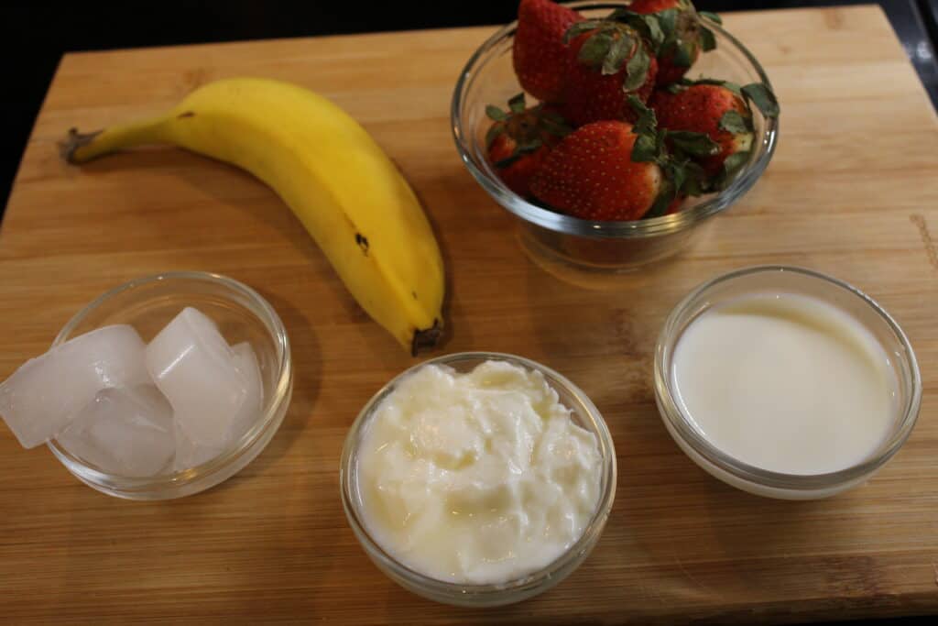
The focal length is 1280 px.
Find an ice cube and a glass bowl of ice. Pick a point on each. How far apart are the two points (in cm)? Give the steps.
Ice cube: pixel (197, 377), depth ≈ 49.6 cm
Glass bowl of ice: pixel (163, 385), depth ≈ 49.6 cm
Difference in the image plane ≈ 1.4 cm
Depth difference = 49.6 - 49.6 = 0.0 cm
Distance = sqrt(difference in the image plane^2 + depth difference^2) = sqrt(1.4^2 + 0.0^2) = 1.4 cm
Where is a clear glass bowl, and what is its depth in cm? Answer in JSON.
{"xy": [483, 590], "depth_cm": 43.6}
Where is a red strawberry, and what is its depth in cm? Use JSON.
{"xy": [598, 174], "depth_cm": 48.9}
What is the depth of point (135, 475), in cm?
48.9
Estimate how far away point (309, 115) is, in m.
0.56
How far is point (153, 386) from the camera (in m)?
0.51
